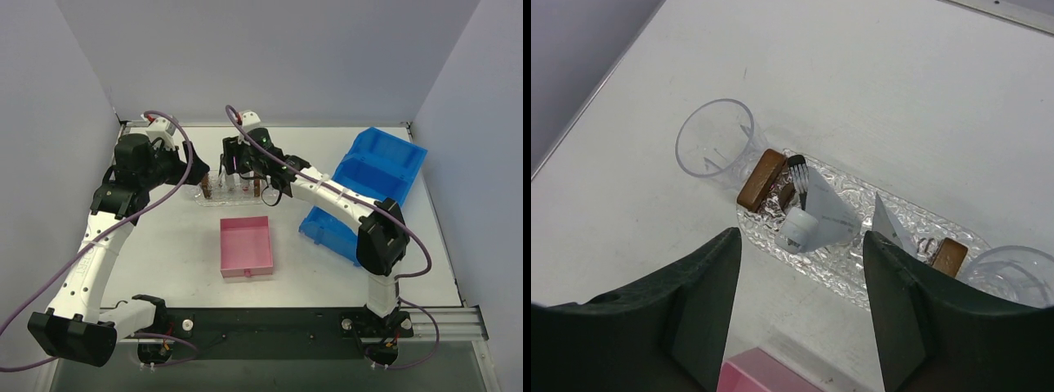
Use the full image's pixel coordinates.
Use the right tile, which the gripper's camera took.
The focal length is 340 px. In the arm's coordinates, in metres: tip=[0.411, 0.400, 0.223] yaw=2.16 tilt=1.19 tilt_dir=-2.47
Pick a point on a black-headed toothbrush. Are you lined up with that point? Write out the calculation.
Black-headed toothbrush: at (798, 169)
Going straight down, the gripper lands at: (808, 244)
Error right in the picture ≈ -0.007 m
Error up in the picture ≈ 0.042 m
Picture right, in the arm's axes = (cos(yaw), sin(yaw)) = (cos(2.16), sin(2.16)) = (-0.556, 0.831)
Picture up, in the arm's axes = (-sin(yaw), cos(yaw)) = (-0.831, -0.556)
Move = error right × picture right + error up × picture up = -0.007 × (-0.556, 0.831) + 0.042 × (-0.831, -0.556) = (-0.031, -0.029) m
Target = tip + move = (0.411, 0.400) + (-0.031, -0.029) = (0.380, 0.371) m
Distance to move = √((-0.031)² + (-0.029)²) = 0.042 m
Lined up (within 0.02 m)? 0.042 ≥ 0.02, so no
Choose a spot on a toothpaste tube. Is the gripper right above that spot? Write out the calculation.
Toothpaste tube: at (826, 215)
Going straight down, the gripper lands at: (808, 244)
Error right in the picture ≈ 0.001 m
Error up in the picture ≈ 0.026 m
Picture right, in the arm's axes = (cos(yaw), sin(yaw)) = (cos(2.16), sin(2.16)) = (-0.556, 0.831)
Picture up, in the arm's axes = (-sin(yaw), cos(yaw)) = (-0.831, -0.556)
Move = error right × picture right + error up × picture up = 0.001 × (-0.556, 0.831) + 0.026 × (-0.831, -0.556) = (-0.022, -0.014) m
Target = tip + move = (0.411, 0.400) + (-0.022, -0.014) = (0.389, 0.386) m
Distance to move = √((-0.022)² + (-0.014)²) = 0.026 m
Lined up (within 0.02 m)? 0.026 ≥ 0.02, so no
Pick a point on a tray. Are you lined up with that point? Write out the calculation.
Tray: at (848, 260)
Going straight down, the gripper lands at: (808, 244)
Error right in the picture ≈ 0.000 m
Error up in the picture ≈ 0.017 m (measured parallel to the ground, though from here the point appears below the landing spot)
Picture right, in the arm's axes = (cos(yaw), sin(yaw)) = (cos(2.16), sin(2.16)) = (-0.556, 0.831)
Picture up, in the arm's axes = (-sin(yaw), cos(yaw)) = (-0.831, -0.556)
Move = error right × picture right + error up × picture up = 0.000 × (-0.556, 0.831) + 0.017 × (-0.831, -0.556) = (-0.014, -0.009) m
Target = tip + move = (0.411, 0.400) + (-0.014, -0.009) = (0.397, 0.391) m
Distance to move = √((-0.014)² + (-0.009)²) = 0.017 m
Lined up (within 0.02 m)? 0.017 < 0.02, so yes
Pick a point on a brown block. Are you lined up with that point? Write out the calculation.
Brown block: at (759, 182)
Going straight down, the gripper lands at: (808, 244)
Error right in the picture ≈ -0.070 m
Error up in the picture ≈ 0.078 m
Picture right, in the arm's axes = (cos(yaw), sin(yaw)) = (cos(2.16), sin(2.16)) = (-0.556, 0.831)
Picture up, in the arm's axes = (-sin(yaw), cos(yaw)) = (-0.831, -0.556)
Move = error right × picture right + error up × picture up = -0.070 × (-0.556, 0.831) + 0.078 × (-0.831, -0.556) = (-0.026, -0.102) m
Target = tip + move = (0.411, 0.400) + (-0.026, -0.102) = (0.385, 0.298) m
Distance to move = √((-0.026)² + (-0.102)²) = 0.105 m
Lined up (within 0.02 m)? 0.105 ≥ 0.02, so no
